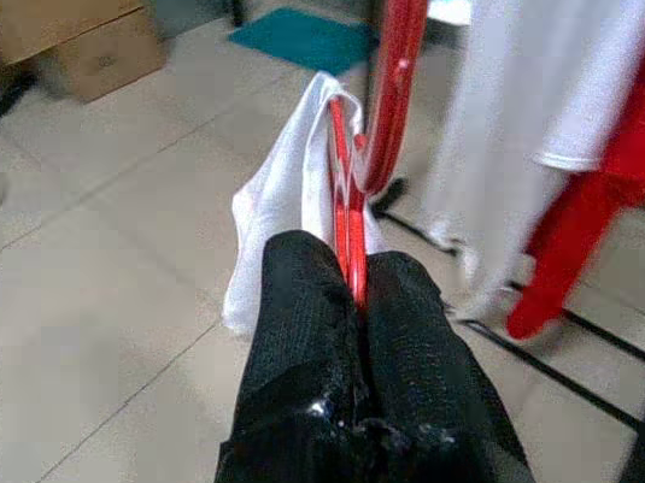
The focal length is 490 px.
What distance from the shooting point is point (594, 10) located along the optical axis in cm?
47.4

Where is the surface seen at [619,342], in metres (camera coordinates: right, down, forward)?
(0.567, 0.193, 0.954)

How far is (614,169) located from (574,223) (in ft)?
0.379

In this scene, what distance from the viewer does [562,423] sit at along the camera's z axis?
2.849 feet

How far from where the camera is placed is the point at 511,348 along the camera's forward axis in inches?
37.45

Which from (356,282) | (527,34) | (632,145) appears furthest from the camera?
(527,34)

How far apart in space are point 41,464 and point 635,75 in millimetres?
1026

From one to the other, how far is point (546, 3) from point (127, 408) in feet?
2.993

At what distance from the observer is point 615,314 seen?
3.266 ft

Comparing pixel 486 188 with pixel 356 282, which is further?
pixel 486 188

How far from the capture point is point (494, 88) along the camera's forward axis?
0.746 meters

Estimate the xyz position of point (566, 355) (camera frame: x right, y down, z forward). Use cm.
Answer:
(46.2, 21.7, 94.6)

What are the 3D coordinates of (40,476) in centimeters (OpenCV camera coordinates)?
(-47.9, 39.8, 83.1)

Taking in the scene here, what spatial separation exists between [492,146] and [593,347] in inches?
17.85

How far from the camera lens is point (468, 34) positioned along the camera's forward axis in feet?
2.451

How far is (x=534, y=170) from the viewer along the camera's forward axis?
0.624 m

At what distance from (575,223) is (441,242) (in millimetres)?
499

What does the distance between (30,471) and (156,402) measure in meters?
0.226

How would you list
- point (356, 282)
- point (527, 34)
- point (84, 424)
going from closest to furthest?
point (356, 282), point (527, 34), point (84, 424)

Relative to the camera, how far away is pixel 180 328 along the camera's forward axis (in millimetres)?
991

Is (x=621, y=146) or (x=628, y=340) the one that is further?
(x=628, y=340)

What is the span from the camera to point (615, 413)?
87.6 cm

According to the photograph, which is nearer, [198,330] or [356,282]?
[356,282]
